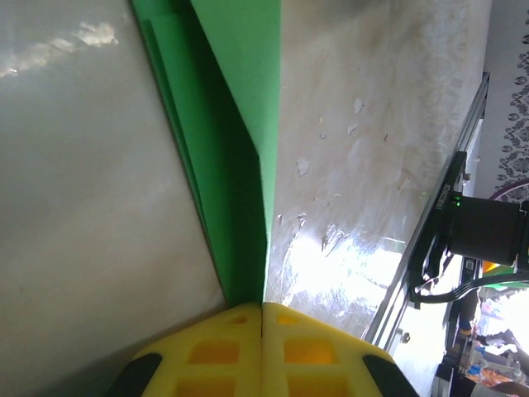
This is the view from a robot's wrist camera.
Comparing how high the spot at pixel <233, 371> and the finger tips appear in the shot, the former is lower.
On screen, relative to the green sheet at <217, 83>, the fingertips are lower.
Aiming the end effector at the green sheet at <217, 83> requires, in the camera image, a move up.
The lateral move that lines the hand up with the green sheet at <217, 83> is 1 centimeter left.
